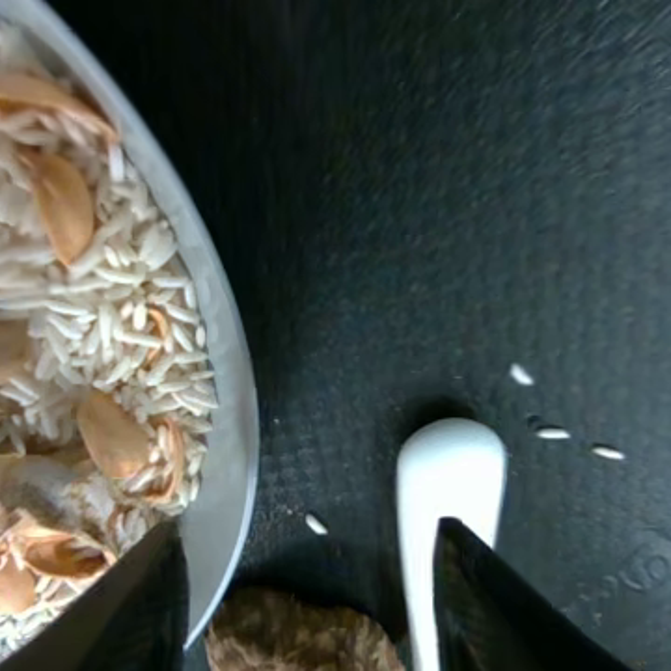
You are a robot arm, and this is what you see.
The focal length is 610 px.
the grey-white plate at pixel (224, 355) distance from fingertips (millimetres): 35
